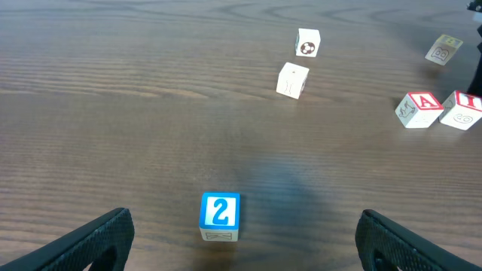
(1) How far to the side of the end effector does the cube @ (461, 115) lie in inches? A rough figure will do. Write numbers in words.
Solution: Ten inches right
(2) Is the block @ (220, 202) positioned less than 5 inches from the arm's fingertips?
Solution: Yes
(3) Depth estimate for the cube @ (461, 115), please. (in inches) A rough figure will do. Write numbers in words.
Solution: Eleven inches
